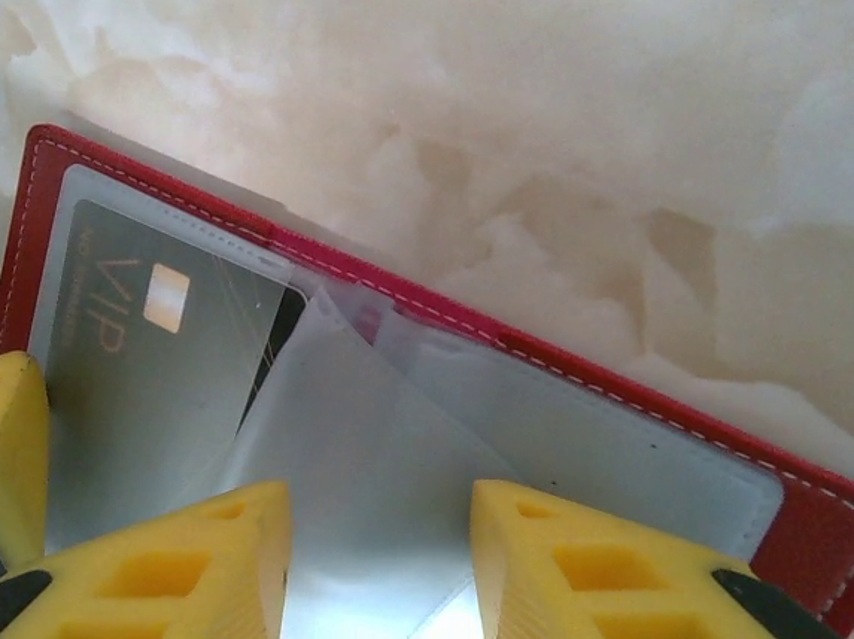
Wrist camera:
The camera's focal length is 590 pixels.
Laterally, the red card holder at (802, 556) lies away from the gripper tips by 2.3 in to the right.
